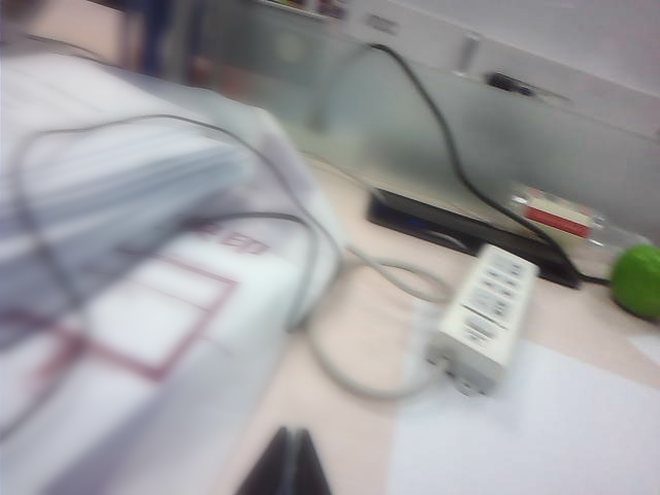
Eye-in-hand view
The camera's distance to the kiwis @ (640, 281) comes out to 51cm.
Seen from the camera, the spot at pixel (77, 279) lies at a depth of 29cm.
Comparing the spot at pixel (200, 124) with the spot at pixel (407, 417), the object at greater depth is the spot at pixel (200, 124).
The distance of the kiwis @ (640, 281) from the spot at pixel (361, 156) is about 38cm.
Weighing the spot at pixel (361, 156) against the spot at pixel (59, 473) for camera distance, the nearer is the spot at pixel (59, 473).
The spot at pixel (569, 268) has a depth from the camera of 56cm.
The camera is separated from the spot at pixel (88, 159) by 32cm.
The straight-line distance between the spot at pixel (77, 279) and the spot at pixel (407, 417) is 23cm.
